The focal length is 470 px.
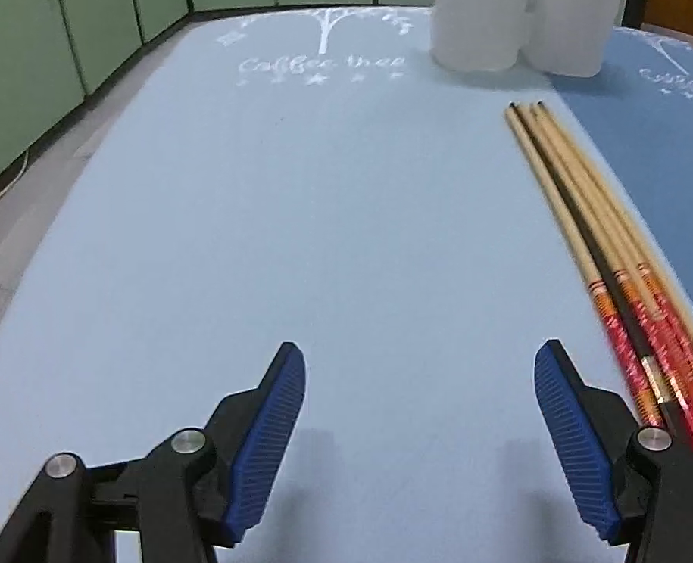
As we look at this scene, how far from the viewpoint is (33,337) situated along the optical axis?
17.9cm

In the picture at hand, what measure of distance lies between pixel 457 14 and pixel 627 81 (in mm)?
156

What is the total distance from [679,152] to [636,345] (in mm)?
175

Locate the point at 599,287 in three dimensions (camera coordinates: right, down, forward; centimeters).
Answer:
(10.3, 0.5, 17.1)

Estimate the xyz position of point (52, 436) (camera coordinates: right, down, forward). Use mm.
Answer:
(-117, 63, 149)

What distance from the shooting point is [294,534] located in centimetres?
12.7

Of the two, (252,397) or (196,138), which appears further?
(196,138)

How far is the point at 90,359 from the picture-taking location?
0.171 metres

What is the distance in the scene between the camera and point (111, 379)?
6.52 inches

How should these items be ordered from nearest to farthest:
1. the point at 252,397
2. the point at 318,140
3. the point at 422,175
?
the point at 252,397 < the point at 422,175 < the point at 318,140

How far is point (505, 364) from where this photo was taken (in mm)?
159

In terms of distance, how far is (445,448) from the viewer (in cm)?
14.2

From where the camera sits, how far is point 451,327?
0.563ft

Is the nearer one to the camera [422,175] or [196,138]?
[422,175]

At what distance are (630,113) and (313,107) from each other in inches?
8.83

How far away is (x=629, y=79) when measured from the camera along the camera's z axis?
12.01 inches

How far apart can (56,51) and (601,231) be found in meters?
1.615

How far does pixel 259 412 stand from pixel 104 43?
1.801m

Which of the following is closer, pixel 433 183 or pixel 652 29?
pixel 433 183

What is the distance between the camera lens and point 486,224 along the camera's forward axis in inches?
8.09

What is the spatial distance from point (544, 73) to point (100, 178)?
1.065ft

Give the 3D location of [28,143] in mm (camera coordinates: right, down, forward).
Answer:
(-1033, -389, 1175)

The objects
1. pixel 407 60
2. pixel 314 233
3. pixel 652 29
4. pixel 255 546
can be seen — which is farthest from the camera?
pixel 652 29
